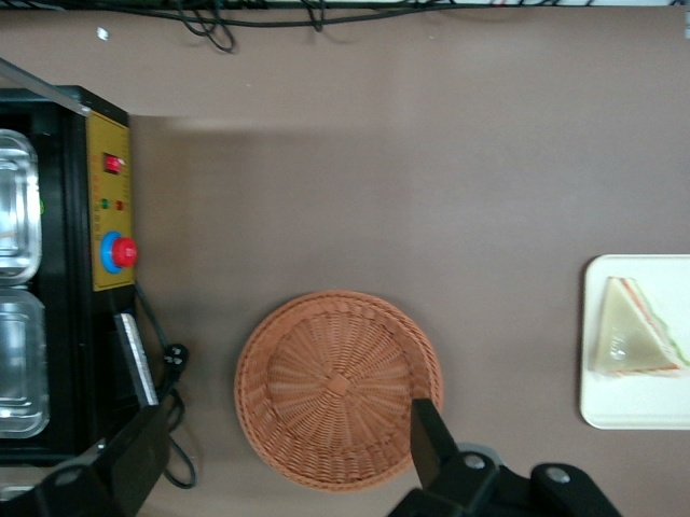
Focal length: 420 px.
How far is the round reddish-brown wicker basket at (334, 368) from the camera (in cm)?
60.9
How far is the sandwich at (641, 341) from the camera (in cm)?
62.0
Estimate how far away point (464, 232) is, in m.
0.63
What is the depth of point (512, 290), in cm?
63.0
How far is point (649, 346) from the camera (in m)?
0.59
